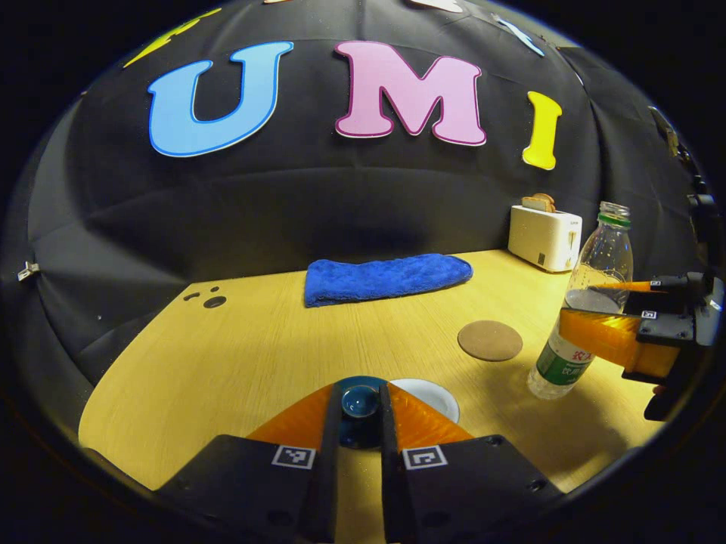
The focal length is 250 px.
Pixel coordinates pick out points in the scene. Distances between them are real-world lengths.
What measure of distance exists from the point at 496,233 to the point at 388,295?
414 millimetres

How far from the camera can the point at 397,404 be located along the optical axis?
0.356ft

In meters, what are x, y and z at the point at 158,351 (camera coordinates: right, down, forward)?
(-0.332, 0.147, 0.263)

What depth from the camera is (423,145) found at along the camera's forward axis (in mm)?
447

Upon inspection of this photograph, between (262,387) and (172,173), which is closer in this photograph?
(262,387)

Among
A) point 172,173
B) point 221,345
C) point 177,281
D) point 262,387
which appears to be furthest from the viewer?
point 177,281

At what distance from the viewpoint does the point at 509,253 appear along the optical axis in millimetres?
621

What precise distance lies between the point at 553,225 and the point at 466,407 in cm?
50.3

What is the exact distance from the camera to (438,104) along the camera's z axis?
1.288 ft

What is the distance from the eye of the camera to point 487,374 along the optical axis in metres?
0.23

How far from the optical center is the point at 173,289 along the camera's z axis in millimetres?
501

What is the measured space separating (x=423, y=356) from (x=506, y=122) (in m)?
0.66

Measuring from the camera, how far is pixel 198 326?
35.4cm

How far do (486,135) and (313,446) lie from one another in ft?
2.22

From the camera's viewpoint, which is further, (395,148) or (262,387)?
(395,148)

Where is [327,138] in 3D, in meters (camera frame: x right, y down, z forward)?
(-0.067, -0.302, 0.406)

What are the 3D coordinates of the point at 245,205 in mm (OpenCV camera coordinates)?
(-244, -160, 441)

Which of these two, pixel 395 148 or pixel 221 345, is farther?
pixel 395 148

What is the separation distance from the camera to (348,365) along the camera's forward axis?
271 mm

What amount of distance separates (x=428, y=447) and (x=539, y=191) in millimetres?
791

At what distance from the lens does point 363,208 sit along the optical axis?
50.4cm

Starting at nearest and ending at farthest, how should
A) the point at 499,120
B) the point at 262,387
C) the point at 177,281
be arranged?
the point at 262,387 < the point at 499,120 < the point at 177,281

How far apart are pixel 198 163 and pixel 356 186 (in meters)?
0.34
